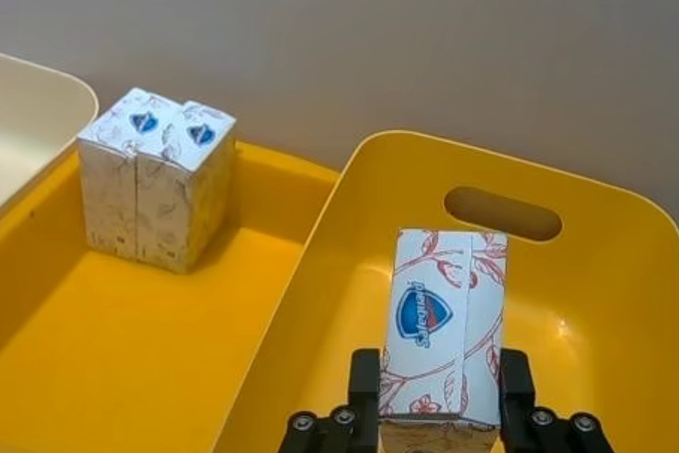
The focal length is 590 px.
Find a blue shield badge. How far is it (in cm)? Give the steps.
Location: (422, 316)
Opposite edges: (402, 336), (435, 294)
Span in pixels = √((435 - 402)² + (336 - 294)²) = 53 px
Real span ≈ 1.5 cm
Depth = focal length · real span / span in pixels = 590 · 1.5 / 53 = 16.7 cm
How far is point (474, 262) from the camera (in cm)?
17.1
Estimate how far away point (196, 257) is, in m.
0.41
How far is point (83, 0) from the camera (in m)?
0.37
